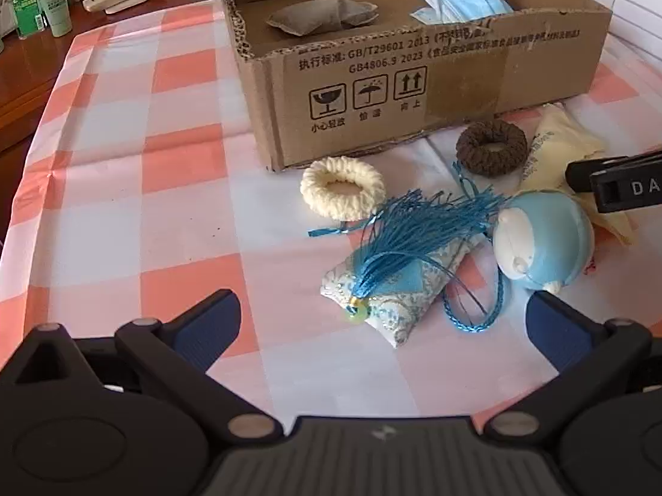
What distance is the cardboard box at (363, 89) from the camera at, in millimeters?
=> Depth: 239 millimeters.
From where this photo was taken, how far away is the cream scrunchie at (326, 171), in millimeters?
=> Looks like 249 millimeters.
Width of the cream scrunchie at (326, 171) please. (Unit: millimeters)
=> It's about 46 millimeters across.
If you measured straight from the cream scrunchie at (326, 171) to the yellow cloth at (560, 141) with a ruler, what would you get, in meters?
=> Around 0.150 meters, point to point.
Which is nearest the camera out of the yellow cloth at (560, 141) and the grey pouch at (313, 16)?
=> The yellow cloth is the nearer one.
